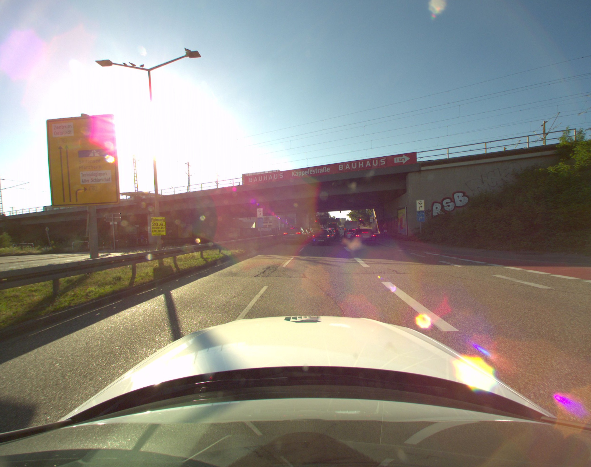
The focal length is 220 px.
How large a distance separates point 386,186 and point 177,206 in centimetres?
2866

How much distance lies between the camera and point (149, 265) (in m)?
8.83

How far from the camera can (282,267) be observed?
8673mm

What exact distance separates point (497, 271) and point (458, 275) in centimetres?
143

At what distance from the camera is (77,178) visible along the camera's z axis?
768 centimetres

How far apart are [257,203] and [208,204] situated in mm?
7608

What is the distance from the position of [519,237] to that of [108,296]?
54.9ft

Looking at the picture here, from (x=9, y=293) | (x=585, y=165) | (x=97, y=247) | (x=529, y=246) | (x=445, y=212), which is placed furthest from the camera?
(x=97, y=247)

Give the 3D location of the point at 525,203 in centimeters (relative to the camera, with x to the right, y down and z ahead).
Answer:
(1223, -154, 1198)

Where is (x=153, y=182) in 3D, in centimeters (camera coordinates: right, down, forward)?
(-726, -244, 1096)

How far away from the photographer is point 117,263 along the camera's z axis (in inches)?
230

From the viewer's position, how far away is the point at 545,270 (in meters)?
6.70

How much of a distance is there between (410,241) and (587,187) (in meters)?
9.15

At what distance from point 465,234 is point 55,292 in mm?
18139

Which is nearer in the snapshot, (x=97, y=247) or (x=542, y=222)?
(x=542, y=222)

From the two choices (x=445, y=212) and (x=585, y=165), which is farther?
(x=445, y=212)

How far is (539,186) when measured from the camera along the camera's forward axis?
43.1 feet

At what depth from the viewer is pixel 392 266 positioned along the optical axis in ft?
28.3

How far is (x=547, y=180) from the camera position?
13102mm

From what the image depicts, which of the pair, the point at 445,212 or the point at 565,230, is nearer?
the point at 565,230

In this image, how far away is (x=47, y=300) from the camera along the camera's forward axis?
442 centimetres

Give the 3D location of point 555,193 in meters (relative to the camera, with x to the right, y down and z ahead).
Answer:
(14.37, -2.17, 12.42)

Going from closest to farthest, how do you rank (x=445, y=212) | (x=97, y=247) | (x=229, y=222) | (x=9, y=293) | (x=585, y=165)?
(x=9, y=293), (x=585, y=165), (x=445, y=212), (x=97, y=247), (x=229, y=222)
